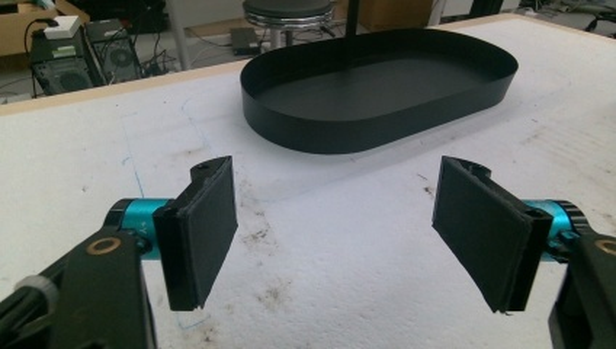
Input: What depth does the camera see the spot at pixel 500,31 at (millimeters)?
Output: 550 mm
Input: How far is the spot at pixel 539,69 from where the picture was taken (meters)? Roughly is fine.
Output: 0.42 m
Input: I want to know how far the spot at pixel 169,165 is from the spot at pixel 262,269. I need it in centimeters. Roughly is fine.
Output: 12 cm
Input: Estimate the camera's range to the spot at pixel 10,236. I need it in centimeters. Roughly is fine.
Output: 18 cm
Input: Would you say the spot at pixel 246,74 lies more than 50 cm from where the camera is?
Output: no
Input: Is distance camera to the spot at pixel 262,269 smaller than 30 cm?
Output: yes
